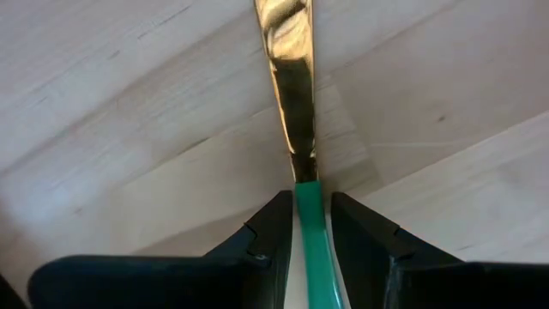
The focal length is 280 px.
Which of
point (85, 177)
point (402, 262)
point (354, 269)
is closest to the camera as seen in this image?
point (402, 262)

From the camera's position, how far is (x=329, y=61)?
0.089m

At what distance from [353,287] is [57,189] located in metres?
0.110

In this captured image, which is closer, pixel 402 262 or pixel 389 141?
pixel 402 262

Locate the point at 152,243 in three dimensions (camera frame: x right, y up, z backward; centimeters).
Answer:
(-4.8, -3.3, -10.6)

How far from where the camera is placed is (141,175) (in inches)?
3.93

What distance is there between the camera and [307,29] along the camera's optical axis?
0.087m

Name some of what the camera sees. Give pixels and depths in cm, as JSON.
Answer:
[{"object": "gold blade", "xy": [290, 77], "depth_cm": 9.1}]

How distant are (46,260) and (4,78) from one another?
2.75 inches

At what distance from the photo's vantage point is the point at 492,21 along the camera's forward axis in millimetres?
84

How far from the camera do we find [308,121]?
9.4 cm

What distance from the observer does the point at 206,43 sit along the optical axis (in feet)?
0.290

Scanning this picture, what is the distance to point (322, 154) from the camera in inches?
3.80

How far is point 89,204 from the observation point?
10.3 centimetres

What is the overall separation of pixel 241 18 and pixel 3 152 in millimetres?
99

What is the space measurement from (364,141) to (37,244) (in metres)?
0.131

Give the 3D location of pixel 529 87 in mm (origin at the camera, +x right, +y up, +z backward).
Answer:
(80, 22, -87)
